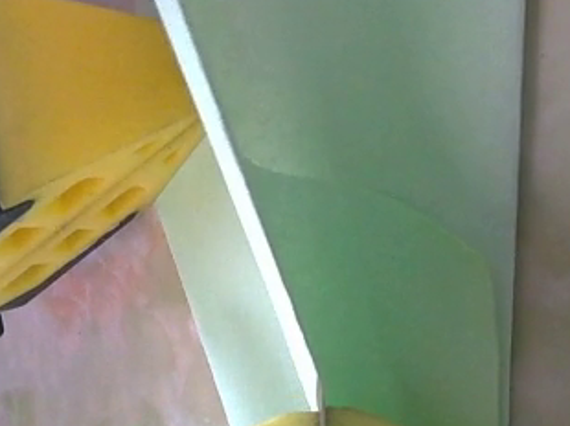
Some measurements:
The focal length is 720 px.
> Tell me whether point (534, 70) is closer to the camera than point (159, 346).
yes
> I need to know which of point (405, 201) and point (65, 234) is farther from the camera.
point (65, 234)
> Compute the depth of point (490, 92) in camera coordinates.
0.077 metres
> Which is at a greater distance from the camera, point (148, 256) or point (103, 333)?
point (103, 333)
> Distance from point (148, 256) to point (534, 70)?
0.100 metres
